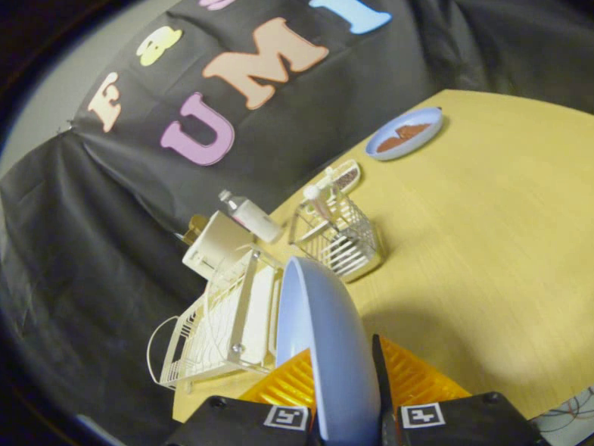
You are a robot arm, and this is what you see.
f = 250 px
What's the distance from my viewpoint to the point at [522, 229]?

The point at [522, 229] sits about 182 mm away.

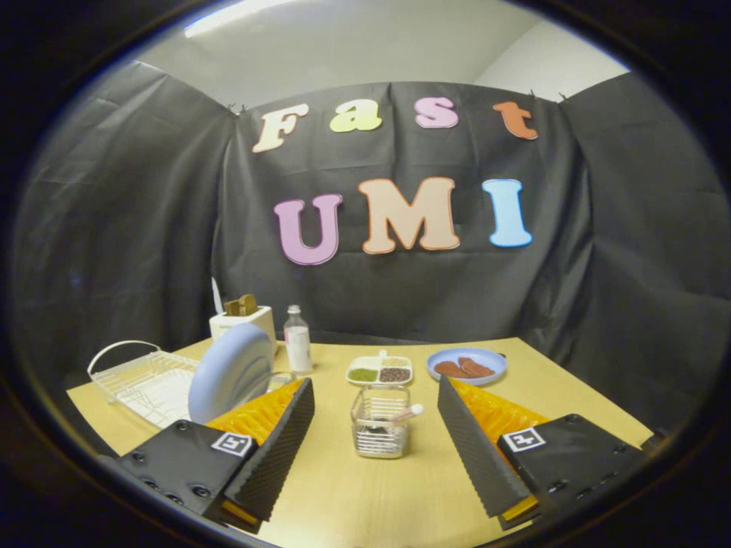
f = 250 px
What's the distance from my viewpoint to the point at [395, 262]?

The point at [395, 262] sits about 931 mm away.

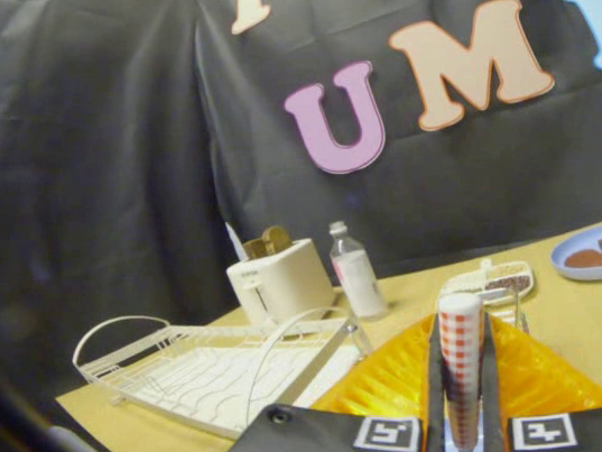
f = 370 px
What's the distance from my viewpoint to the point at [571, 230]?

The point at [571, 230] sits about 721 mm away.

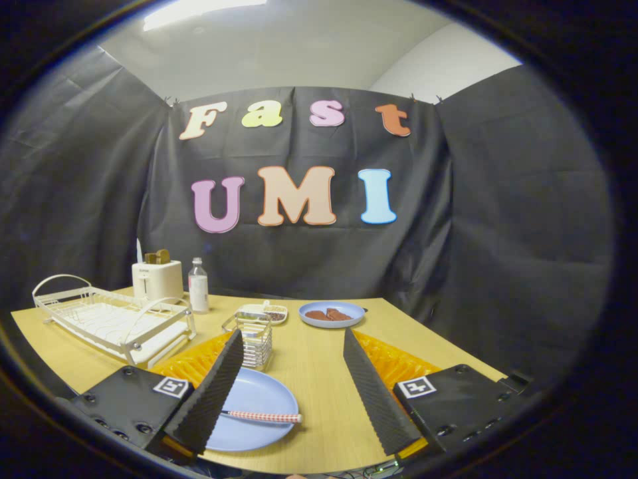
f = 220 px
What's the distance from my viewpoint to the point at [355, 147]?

The point at [355, 147] sits about 1018 mm away.

